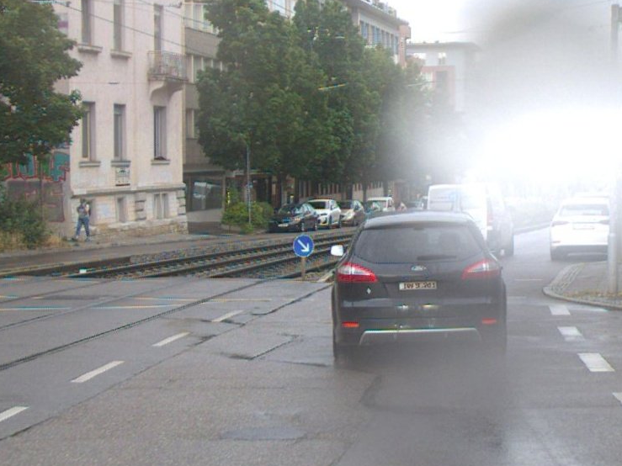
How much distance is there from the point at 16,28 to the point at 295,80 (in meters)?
34.7

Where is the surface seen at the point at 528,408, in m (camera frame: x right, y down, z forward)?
(1.74, 1.34, 10.80)

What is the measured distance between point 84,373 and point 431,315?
3.40m

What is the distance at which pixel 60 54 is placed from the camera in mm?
45828

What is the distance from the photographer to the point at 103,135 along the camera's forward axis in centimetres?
5476

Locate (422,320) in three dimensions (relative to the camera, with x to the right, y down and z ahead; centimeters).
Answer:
(106, 79, 1284)

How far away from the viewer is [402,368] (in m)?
13.2

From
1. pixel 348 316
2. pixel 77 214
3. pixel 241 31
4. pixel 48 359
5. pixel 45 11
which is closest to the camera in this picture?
pixel 348 316

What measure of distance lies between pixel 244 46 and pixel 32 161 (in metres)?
19.5

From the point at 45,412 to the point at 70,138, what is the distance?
3431 centimetres

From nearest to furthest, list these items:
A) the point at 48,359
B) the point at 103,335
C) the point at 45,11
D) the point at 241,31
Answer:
the point at 48,359
the point at 103,335
the point at 45,11
the point at 241,31

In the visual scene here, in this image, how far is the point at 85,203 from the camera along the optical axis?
51.6 m

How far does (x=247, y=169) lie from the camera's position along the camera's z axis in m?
71.2

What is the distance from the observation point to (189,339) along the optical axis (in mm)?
16271

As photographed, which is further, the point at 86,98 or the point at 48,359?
the point at 86,98

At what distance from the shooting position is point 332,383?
12.2m

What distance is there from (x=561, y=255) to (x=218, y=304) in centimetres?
1332

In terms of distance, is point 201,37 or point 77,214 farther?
point 201,37

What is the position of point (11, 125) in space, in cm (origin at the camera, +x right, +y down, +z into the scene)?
(-954, -327, 4422)

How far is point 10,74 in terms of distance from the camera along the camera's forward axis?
44193 mm

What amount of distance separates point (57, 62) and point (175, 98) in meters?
18.1

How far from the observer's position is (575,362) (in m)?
13.5

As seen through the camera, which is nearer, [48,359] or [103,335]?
[48,359]
